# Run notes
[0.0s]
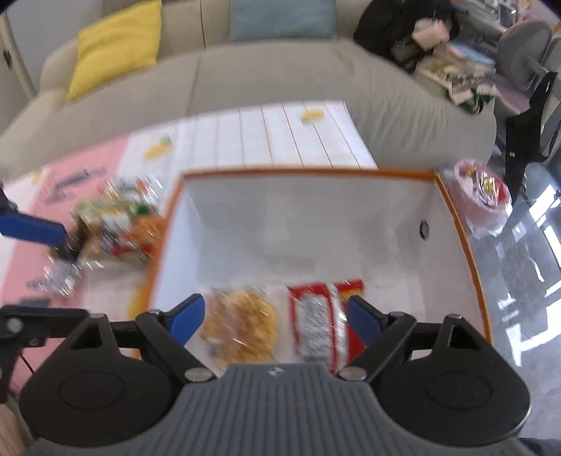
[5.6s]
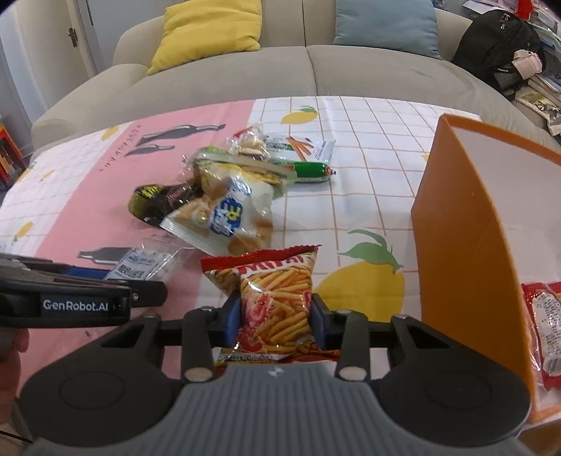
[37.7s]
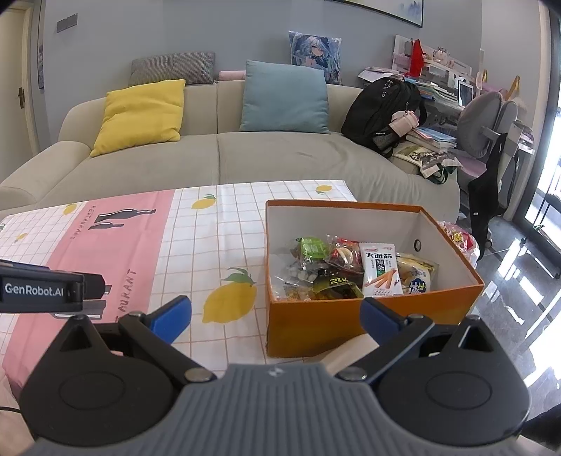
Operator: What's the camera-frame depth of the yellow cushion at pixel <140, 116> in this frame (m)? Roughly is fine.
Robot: Estimated at 1.01 m.
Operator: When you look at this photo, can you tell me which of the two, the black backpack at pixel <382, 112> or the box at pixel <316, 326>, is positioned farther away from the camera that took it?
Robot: The farther one is the black backpack.
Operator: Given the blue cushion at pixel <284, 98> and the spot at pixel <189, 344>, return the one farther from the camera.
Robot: The blue cushion at pixel <284, 98>.
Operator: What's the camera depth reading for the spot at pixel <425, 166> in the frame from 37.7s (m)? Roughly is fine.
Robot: Somewhere near 0.93 m.
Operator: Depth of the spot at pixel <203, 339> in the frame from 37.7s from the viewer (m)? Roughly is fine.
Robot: Estimated at 0.33 m.
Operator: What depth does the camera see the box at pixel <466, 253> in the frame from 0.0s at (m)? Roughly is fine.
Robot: The depth is 0.21 m.
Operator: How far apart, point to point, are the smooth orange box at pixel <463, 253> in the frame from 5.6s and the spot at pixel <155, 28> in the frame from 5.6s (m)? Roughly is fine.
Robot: Estimated: 1.42 m.
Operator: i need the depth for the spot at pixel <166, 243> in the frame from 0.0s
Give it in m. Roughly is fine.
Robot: 0.23 m, roughly.
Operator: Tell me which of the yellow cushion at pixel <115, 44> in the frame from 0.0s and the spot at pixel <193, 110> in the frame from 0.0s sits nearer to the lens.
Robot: The spot at pixel <193, 110> in the frame from 0.0s, I think.
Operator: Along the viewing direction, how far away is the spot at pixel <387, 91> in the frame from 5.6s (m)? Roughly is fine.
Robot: Close to 0.48 m.
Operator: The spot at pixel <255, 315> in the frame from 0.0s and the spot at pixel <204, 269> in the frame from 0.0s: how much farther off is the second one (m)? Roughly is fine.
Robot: My estimate is 0.06 m.
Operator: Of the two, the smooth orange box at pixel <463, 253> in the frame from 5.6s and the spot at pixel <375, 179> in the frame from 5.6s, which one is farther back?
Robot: It would be the spot at pixel <375, 179> in the frame from 5.6s.
